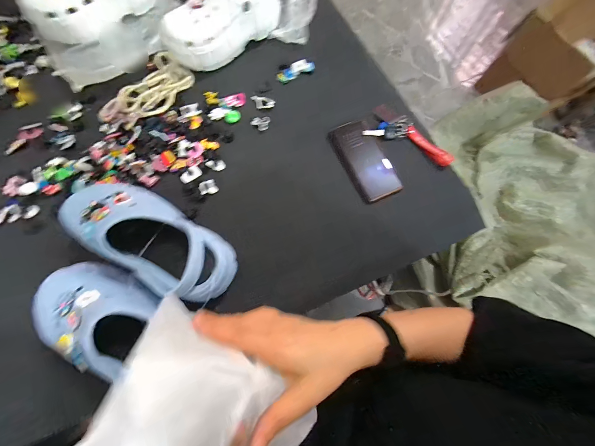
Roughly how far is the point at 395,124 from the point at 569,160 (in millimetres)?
593

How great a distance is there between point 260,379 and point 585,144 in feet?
7.695

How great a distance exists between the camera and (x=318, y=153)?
50.8 cm

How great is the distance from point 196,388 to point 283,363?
80mm

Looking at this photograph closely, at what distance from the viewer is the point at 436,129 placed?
0.747 metres

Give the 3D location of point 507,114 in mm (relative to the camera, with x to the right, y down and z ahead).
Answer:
(561, -291, 676)

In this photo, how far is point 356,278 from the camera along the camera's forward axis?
516 mm

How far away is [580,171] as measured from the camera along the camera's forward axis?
677mm

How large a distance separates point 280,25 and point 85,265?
58.9 centimetres

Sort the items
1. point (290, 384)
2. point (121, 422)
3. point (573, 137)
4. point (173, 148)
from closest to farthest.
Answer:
1. point (121, 422)
2. point (290, 384)
3. point (173, 148)
4. point (573, 137)

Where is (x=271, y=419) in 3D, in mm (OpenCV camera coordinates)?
(-21, 157, 203)

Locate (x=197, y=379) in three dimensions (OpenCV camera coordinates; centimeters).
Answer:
(-6.7, 10.5, 16.9)

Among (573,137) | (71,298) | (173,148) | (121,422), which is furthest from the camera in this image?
(573,137)

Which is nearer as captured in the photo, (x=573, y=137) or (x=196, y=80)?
(x=196, y=80)

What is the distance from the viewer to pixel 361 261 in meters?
0.514

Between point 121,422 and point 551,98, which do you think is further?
point 551,98

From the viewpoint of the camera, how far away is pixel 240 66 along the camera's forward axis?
1.822 feet

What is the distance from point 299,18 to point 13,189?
0.641 m

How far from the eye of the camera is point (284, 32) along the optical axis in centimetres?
54.3

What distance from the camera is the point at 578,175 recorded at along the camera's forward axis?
0.687 m

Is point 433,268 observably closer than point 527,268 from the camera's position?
No

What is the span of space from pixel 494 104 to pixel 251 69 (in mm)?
621

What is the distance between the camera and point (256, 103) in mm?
507
